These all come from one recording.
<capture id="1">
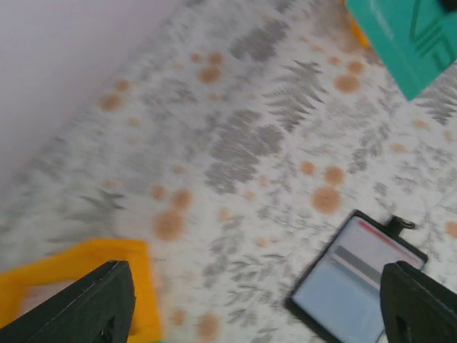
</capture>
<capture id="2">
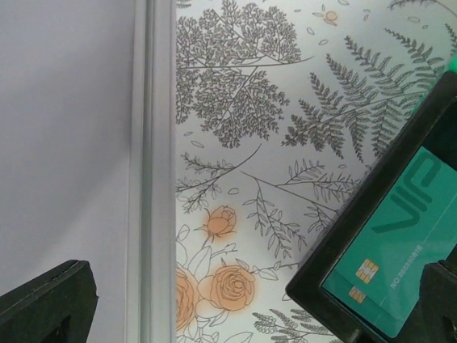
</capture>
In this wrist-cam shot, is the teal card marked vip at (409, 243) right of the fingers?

yes

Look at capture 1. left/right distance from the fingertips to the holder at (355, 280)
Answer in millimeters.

118 mm to the right

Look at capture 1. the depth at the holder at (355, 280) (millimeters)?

around 412 mm

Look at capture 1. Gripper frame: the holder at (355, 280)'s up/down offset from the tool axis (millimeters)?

238 mm down

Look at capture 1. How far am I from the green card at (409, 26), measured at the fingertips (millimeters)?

around 172 mm

